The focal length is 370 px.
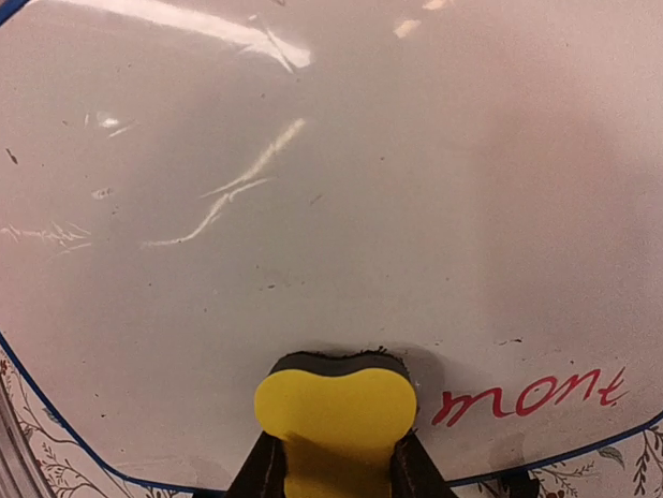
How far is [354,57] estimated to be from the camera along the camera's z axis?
0.064m

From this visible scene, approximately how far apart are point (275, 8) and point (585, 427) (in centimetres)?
17.6

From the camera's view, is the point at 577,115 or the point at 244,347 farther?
the point at 244,347

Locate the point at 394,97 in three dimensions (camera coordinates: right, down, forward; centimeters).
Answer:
(1.2, -3.0, 6.7)

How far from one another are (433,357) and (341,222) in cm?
4.7

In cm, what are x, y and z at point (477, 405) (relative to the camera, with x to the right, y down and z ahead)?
(4.7, 5.1, 10.5)

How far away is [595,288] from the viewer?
0.084 m

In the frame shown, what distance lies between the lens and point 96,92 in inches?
2.69

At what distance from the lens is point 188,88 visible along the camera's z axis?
0.068 meters

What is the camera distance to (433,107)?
6.8 cm

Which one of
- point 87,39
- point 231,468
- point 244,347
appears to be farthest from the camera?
point 231,468

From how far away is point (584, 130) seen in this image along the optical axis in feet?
0.219

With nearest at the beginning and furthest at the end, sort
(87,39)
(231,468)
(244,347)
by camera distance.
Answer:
(87,39)
(244,347)
(231,468)

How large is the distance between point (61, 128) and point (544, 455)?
0.676 ft

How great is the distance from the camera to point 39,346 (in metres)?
0.109

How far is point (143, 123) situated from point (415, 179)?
6.2 cm

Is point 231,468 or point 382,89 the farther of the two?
point 231,468

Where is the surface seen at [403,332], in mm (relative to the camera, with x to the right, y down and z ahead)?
(19, 22, 92)

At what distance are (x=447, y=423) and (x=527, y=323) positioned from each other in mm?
45

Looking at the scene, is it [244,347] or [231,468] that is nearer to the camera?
[244,347]

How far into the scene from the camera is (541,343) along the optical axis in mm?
93

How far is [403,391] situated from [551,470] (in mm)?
136

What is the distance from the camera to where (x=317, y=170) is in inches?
2.94
